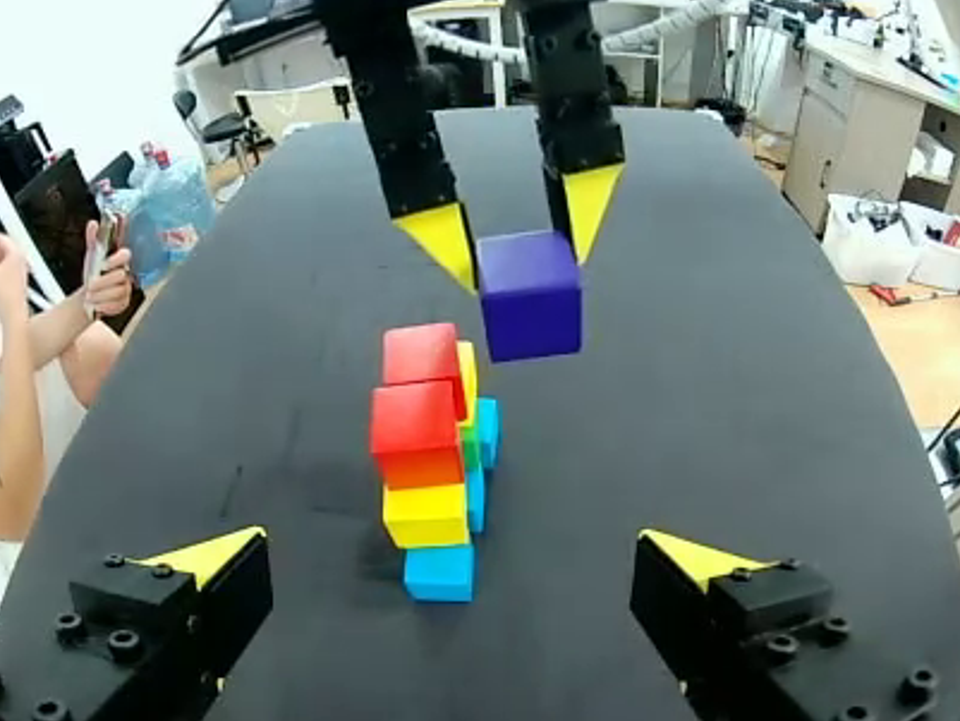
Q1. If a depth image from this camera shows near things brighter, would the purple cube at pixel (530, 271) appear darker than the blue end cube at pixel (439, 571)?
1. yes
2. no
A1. 2

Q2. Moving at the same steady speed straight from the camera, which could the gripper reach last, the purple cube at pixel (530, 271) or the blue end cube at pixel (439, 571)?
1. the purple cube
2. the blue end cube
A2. 2

